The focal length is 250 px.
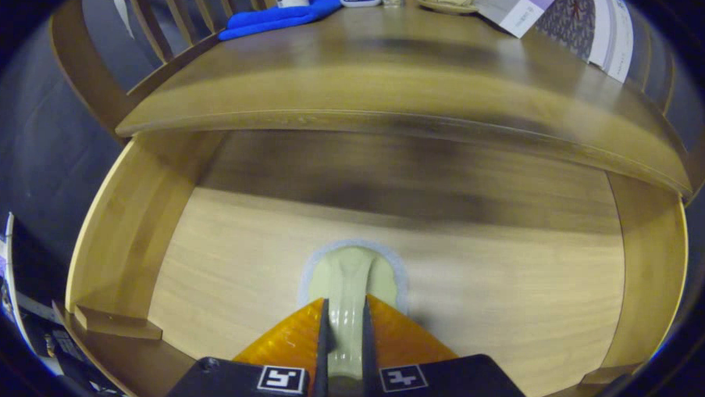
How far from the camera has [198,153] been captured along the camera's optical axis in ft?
0.79

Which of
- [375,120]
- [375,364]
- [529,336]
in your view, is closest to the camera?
[375,364]

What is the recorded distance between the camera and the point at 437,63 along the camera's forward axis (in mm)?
129

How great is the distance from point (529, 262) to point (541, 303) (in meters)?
0.04

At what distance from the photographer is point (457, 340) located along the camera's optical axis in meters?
0.14

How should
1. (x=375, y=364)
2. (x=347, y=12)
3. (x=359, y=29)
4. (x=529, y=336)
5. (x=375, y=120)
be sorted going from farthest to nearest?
1. (x=347, y=12)
2. (x=359, y=29)
3. (x=529, y=336)
4. (x=375, y=120)
5. (x=375, y=364)

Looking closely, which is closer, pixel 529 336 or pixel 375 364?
pixel 375 364

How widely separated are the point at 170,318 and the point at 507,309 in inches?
11.90

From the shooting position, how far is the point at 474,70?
12.2 cm

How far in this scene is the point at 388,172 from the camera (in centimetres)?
23.1

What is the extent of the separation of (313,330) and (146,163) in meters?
0.21

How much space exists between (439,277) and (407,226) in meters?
0.05

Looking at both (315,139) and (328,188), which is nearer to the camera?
(328,188)

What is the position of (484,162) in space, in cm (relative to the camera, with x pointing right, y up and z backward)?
(13.3, 4.1, -22.6)

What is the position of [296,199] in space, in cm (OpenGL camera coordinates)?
(-5.1, -0.1, -22.5)

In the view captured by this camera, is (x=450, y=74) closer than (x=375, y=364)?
No

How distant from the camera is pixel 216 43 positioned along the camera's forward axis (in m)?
0.23

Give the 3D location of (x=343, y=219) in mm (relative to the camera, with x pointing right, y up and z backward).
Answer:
(-8, -20, -210)

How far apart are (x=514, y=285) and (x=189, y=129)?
0.28 metres

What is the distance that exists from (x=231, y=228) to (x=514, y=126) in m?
0.23

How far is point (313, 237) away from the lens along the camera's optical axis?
0.20m

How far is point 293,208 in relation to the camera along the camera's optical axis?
0.723ft

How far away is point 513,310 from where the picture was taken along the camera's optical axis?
0.15 meters
